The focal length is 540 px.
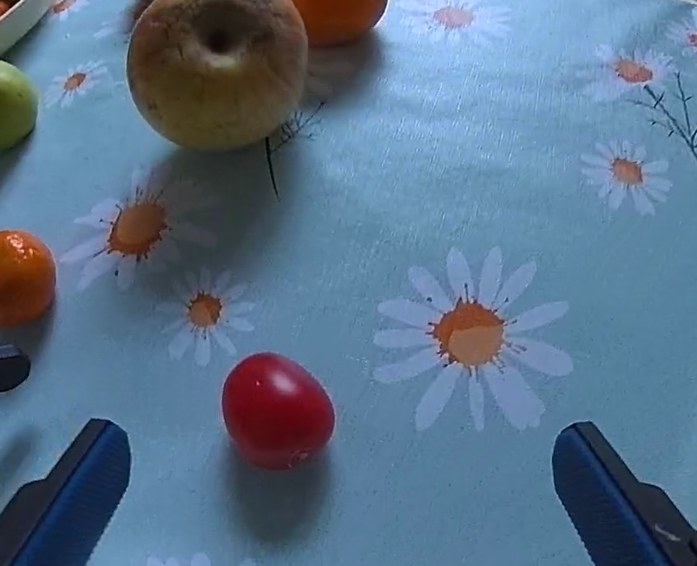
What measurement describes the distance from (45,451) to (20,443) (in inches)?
0.48

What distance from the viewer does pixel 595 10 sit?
0.253m

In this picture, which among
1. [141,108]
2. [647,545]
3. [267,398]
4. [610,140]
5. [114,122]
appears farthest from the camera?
[114,122]

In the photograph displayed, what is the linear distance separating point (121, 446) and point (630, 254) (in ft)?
0.569

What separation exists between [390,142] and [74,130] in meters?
0.161

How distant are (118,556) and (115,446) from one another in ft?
0.207

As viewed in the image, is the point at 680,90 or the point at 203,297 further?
the point at 680,90

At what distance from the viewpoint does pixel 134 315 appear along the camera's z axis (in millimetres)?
181

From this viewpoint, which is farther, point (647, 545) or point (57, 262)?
point (57, 262)

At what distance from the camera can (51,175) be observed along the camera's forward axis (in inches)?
8.83

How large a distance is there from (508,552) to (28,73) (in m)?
0.357

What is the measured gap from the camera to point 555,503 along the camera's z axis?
13.7 centimetres

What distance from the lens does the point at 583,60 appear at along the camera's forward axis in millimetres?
230

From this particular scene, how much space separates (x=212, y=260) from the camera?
0.625ft

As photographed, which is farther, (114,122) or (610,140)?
(114,122)

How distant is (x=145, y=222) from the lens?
20.2 centimetres

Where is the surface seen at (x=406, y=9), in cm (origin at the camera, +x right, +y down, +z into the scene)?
(3.2, -14.8, 26.0)

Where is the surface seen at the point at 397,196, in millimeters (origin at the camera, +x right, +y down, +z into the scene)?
(18, -32, 197)

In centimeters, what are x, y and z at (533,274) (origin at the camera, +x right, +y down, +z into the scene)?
(6.3, -0.3, 17.5)

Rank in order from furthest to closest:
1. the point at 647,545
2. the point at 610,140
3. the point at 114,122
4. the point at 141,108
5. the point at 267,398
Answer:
the point at 114,122 → the point at 610,140 → the point at 141,108 → the point at 267,398 → the point at 647,545

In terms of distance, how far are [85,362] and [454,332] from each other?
0.422 feet

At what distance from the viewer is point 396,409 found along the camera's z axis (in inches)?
6.19

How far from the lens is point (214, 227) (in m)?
0.198
